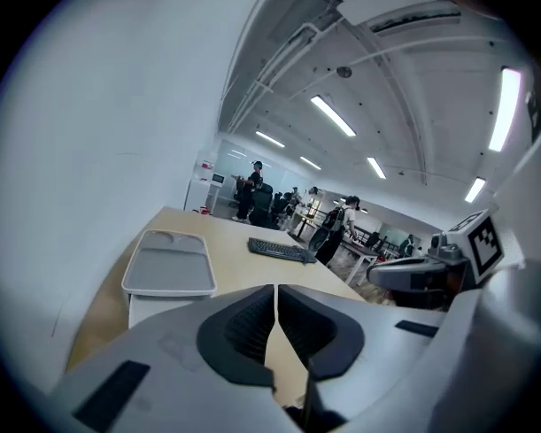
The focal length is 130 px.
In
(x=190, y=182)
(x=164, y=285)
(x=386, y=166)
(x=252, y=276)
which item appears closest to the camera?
(x=164, y=285)

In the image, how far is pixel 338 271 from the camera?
2.63 m

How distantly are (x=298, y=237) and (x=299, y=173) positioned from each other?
3.15 meters

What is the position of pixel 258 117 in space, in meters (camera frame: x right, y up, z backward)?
(-0.470, 3.730, -4.372)

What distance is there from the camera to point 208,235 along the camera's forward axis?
64.3 centimetres

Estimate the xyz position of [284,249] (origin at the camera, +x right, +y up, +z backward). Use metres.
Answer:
(0.086, -0.198, -0.790)

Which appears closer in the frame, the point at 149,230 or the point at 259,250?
the point at 149,230

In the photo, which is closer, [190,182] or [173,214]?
[173,214]

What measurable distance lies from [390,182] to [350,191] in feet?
5.28

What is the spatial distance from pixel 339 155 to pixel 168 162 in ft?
19.67

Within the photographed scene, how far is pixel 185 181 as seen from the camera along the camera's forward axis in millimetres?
1370

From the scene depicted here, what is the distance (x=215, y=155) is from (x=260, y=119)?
3.90 m

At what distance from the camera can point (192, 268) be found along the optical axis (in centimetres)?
29.3

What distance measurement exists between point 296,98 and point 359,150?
2.71m

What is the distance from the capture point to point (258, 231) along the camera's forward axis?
3.263 ft

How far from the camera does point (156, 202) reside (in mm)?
583

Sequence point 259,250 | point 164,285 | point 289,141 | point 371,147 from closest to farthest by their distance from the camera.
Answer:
1. point 164,285
2. point 259,250
3. point 371,147
4. point 289,141

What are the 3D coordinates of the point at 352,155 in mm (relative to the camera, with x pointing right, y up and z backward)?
(3161, 2380, -4437)

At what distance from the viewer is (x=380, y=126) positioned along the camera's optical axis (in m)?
2.33

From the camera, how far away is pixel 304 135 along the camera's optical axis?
4702mm

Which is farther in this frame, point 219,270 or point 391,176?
point 391,176

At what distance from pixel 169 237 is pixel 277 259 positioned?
503mm

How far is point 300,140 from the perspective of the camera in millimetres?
5180
